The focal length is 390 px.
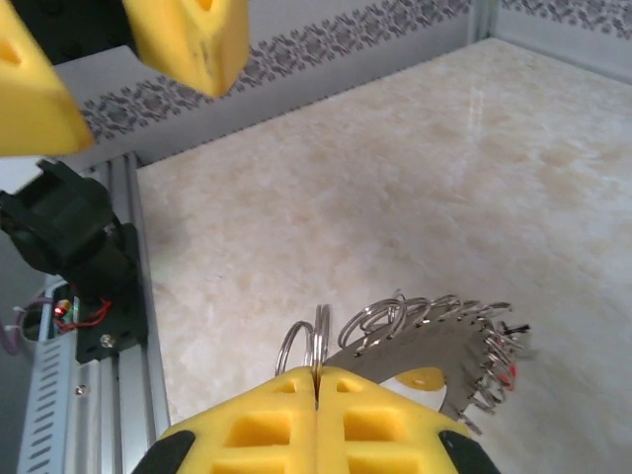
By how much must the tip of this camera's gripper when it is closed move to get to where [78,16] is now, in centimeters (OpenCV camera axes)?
(-8.0, -11.0, 3.4)

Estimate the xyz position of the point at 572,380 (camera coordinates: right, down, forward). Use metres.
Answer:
(0.195, 0.106, 0.293)

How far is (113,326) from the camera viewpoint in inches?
15.75

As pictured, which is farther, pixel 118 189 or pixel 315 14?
pixel 315 14

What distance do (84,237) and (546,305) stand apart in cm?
42.6

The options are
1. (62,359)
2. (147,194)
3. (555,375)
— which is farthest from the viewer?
(147,194)

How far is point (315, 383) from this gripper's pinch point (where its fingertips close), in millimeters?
12

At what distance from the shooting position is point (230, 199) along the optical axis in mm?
532

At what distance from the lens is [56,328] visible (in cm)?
42.2

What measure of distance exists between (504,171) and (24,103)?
1.620 ft

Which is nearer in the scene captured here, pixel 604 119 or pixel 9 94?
pixel 9 94

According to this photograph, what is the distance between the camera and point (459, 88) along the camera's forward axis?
24.79 inches

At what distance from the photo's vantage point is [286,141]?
24.06 inches

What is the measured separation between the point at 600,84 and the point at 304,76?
0.47 metres

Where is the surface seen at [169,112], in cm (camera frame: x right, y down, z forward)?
(-25.2, -22.1, 66.2)

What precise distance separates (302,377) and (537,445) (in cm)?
26.7

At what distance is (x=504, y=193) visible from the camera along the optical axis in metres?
0.45

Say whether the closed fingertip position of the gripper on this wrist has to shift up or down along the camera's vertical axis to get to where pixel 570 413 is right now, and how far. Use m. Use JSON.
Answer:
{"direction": "down", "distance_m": 0.089}

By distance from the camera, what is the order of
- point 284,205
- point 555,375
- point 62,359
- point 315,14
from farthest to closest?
point 315,14
point 284,205
point 62,359
point 555,375

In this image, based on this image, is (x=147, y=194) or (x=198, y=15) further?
(x=147, y=194)

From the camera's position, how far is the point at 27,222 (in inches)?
12.86

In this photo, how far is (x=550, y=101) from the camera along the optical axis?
55.9 centimetres

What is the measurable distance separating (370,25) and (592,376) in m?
0.66

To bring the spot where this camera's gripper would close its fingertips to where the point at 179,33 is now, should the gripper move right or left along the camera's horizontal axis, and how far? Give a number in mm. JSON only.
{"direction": "left", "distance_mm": 34}

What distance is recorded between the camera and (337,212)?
0.47m

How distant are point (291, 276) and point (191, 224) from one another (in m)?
0.18

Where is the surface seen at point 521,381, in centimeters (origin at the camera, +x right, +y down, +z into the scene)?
(16.0, 10.9, 29.9)
